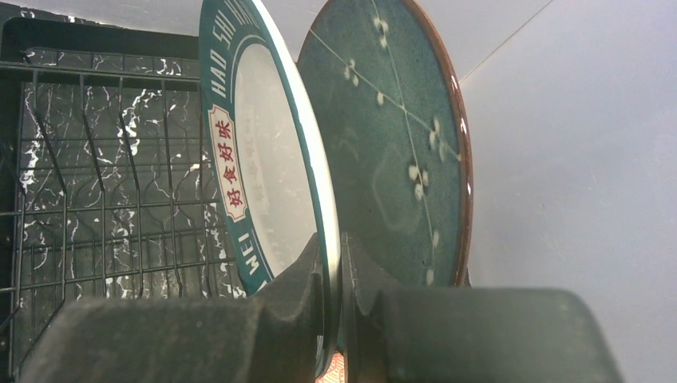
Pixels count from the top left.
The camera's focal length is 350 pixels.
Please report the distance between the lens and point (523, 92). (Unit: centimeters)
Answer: ~56.6 centimeters
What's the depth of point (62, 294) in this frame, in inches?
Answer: ~14.4 inches
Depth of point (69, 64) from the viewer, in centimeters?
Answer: ~45.1 centimeters
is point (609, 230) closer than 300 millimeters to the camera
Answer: no
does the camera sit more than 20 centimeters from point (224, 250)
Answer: yes
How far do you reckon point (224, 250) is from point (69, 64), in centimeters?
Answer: ~31.9 centimeters
